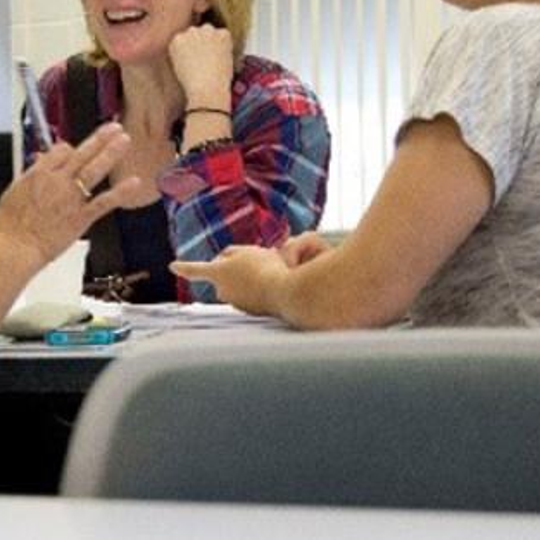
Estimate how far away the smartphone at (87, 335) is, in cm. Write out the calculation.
Opposite edges: (44, 336), (130, 334)
True span parallel to the image plane ≈ 9.0 cm
Span in the image = √((130 - 44)² + (336 - 334)²) = 86 px
Focal length ≈ 2040 px
Depth = focal length · true span / span in the image = 2040 · 9.0 / 86 = 213.5 cm
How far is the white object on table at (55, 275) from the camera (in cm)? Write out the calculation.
Opposite edges: (12, 308), (89, 244)
True span parallel to the image plane ≈ 12.0 cm
Span in the image = √((89 - 12)² + (308 - 244)²) = 100 px
Depth = focal length · true span / span in the image = 2040 · 12.0 / 100 = 244.8 cm
